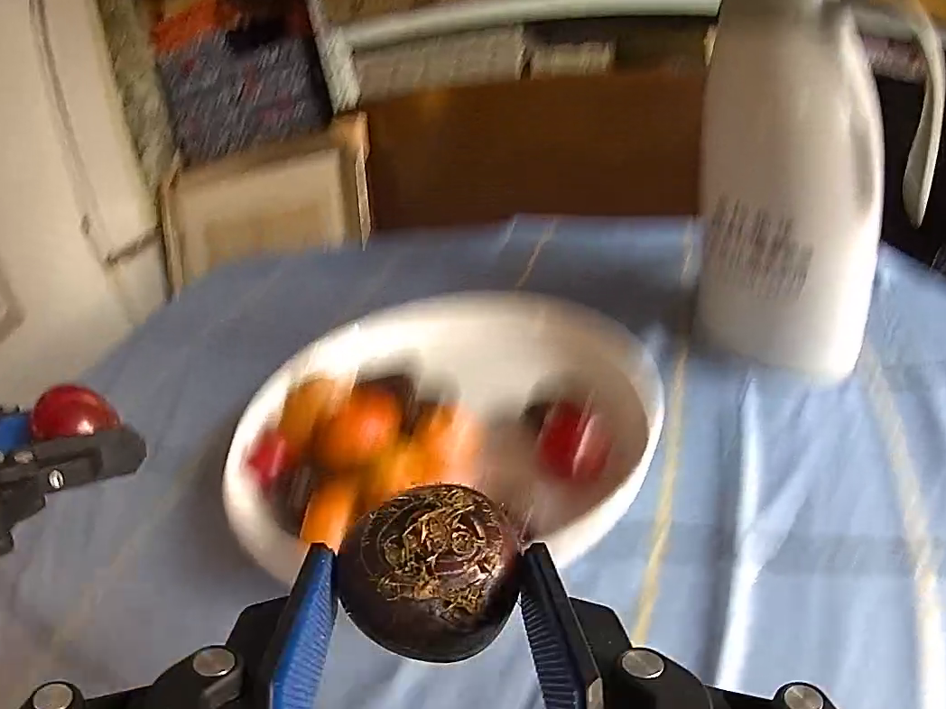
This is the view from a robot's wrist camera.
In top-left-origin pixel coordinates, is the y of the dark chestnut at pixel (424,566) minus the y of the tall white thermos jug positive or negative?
positive
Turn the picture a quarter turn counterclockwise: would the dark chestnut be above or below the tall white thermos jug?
below
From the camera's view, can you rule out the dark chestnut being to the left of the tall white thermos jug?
no
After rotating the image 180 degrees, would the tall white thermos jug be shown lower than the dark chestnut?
yes
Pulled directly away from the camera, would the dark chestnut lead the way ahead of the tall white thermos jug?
no
